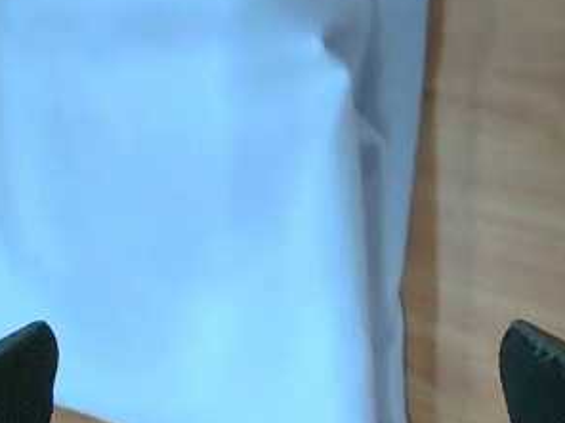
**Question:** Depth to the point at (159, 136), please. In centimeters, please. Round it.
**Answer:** Maybe 25 centimeters.

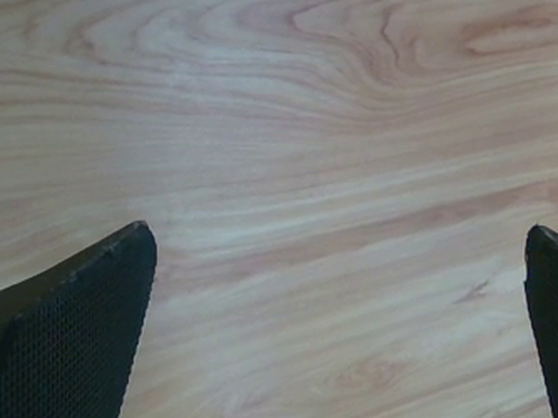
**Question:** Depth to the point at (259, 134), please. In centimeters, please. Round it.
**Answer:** Maybe 25 centimeters.

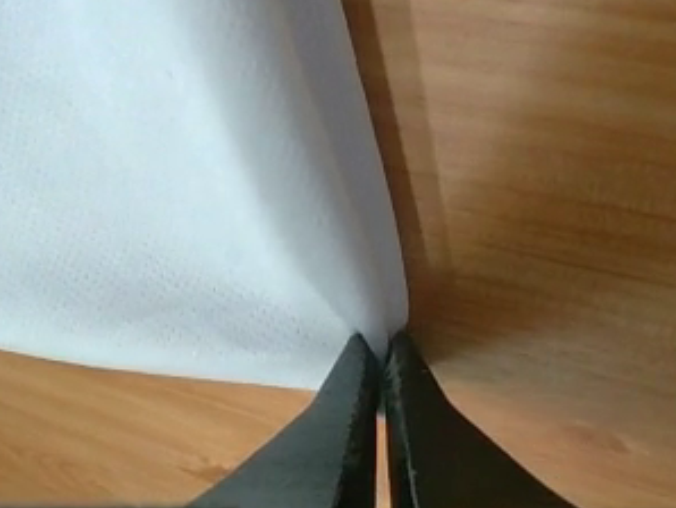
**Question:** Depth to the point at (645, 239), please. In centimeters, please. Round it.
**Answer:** Maybe 11 centimeters.

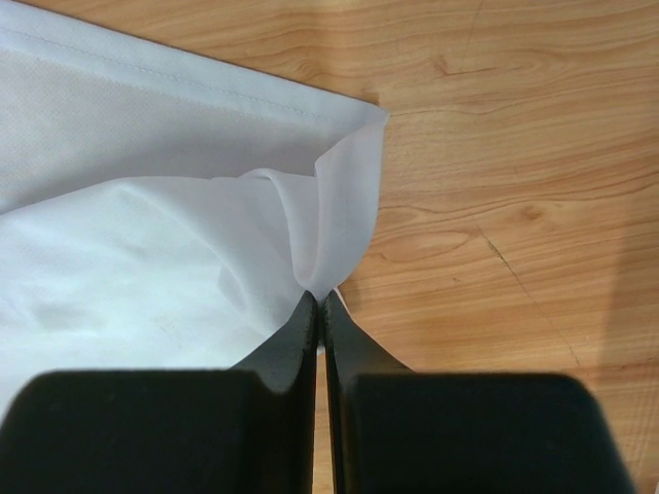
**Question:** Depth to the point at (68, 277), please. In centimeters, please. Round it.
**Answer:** Maybe 20 centimeters.

